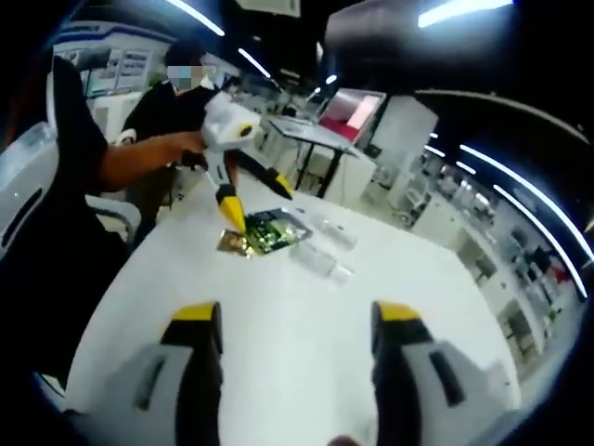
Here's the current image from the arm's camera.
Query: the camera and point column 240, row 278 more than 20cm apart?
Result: yep
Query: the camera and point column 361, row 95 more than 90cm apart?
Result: nope
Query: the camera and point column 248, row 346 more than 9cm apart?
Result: yep
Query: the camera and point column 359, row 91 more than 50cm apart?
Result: yep
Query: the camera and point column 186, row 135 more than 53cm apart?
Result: nope
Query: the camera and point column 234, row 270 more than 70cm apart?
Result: nope
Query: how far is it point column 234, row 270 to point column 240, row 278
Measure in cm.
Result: ~1.7cm
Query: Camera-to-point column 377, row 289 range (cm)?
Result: ~37.3cm
